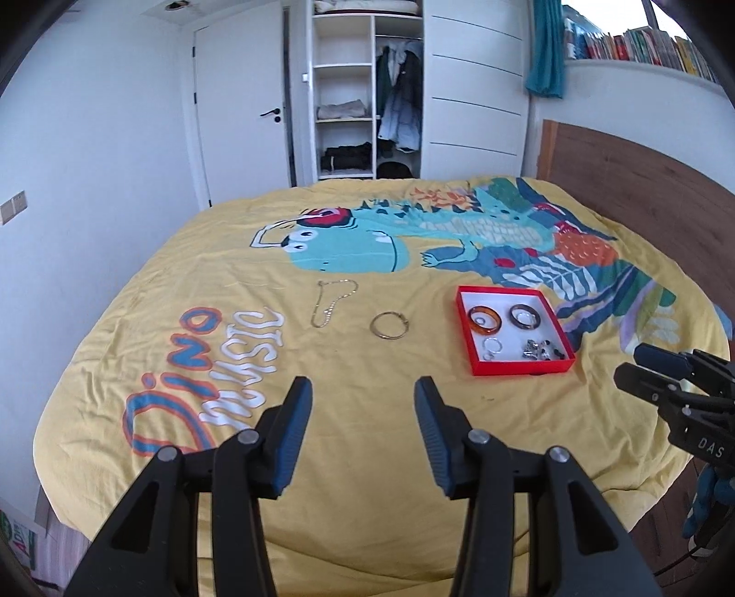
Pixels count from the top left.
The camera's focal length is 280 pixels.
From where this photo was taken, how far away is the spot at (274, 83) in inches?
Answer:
Approx. 57.5 in
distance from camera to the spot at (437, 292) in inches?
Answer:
Approx. 23.6 in
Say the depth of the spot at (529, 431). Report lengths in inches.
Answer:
Approx. 13.3 in
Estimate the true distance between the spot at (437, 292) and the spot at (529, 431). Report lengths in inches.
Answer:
Approx. 13.8 in
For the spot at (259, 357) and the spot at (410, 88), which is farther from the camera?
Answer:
The spot at (410, 88)
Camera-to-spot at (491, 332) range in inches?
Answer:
Approx. 19.7 in
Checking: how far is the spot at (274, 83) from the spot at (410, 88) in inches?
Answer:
Approx. 38.4 in
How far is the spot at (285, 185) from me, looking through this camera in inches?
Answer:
Approx. 78.0 in
